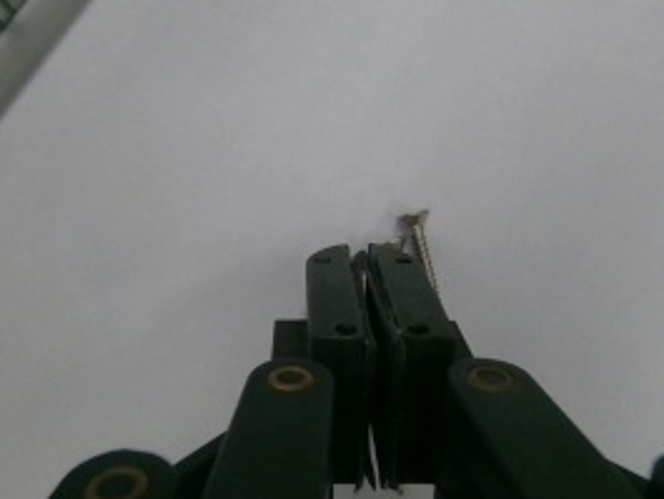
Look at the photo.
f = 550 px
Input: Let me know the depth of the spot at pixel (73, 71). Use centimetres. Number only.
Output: 11.7
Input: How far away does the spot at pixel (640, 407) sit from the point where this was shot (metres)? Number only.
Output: 0.115
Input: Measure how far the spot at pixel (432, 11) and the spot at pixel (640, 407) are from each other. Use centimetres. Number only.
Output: 9.6
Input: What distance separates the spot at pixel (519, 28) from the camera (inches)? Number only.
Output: 5.0
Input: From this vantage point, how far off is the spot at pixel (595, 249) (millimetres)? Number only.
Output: 119
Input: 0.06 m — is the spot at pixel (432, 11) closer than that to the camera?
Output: no
